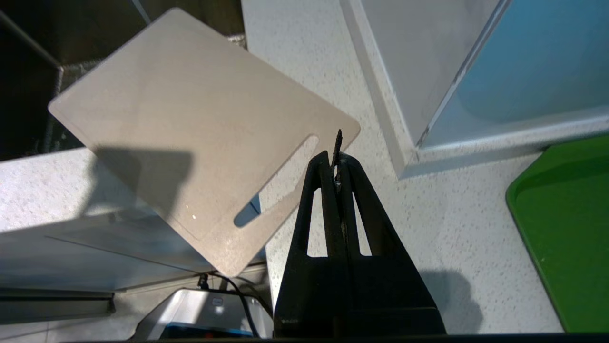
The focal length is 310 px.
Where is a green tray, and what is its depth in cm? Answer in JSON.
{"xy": [566, 214], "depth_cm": 35.5}
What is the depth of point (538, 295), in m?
0.327
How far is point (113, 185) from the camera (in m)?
0.404
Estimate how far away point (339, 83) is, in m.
0.452
